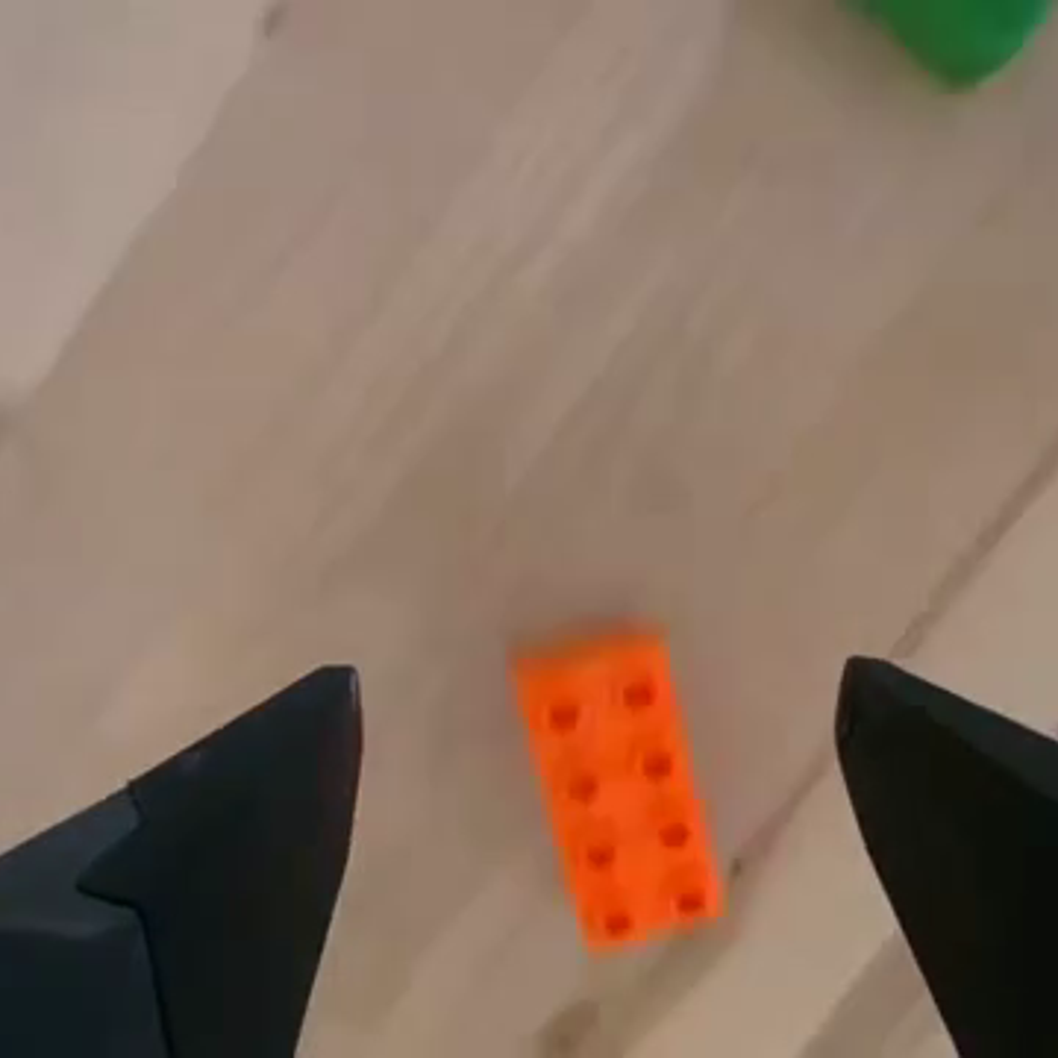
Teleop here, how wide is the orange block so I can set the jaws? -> I'd put it at 3.2 cm.
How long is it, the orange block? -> About 6.6 cm, I think.
